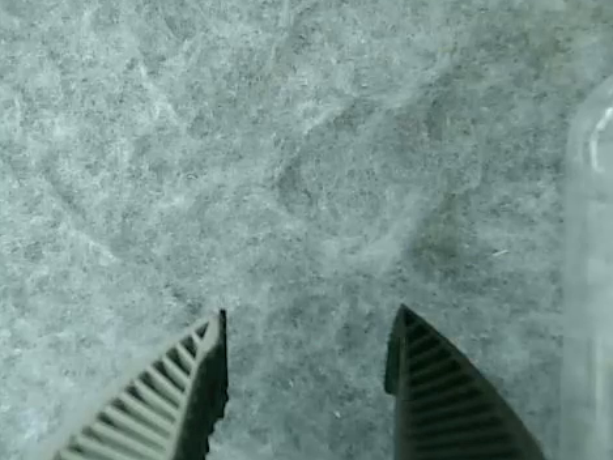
### Say the depth of the surface at [59, 405]. Roughly is fine.
about 15 cm

### How far is the surface at [220, 251] located from the surface at [59, 405]? Roughly is fine.
about 6 cm

### Along the viewing direction, how far away is the surface at [387, 107]? Roughly is fine.
about 16 cm

### How far does the camera sit from the surface at [277, 429]? Roughly is fine.
about 14 cm

